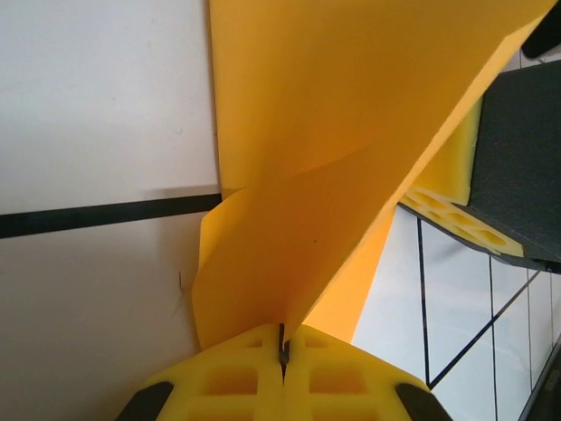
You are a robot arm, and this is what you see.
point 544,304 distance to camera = 35.5 centimeters
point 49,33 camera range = 6.4 centimeters
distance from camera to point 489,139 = 9.7 centimeters
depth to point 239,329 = 8.5 centimeters
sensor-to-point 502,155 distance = 9.7 centimeters
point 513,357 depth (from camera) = 27.5 centimeters
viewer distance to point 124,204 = 7.2 centimeters
